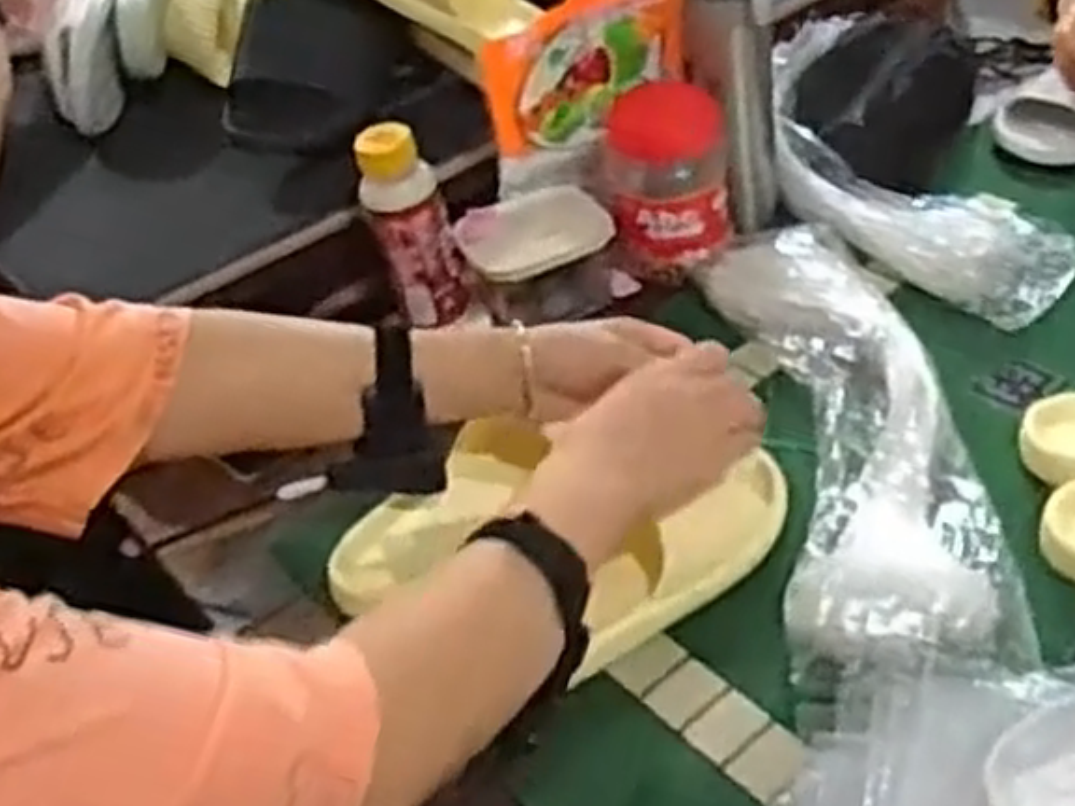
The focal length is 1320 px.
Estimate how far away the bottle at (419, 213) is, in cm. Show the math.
Edges: (371, 125), (446, 326)
Real size ≈ 16.0 cm
Size in pixels = √((446 − 371)² + (326 − 125)²) = 215 px
Depth = focal length × real size / size in pixels = 1320 × 16.0 / 215 = 98.2 cm
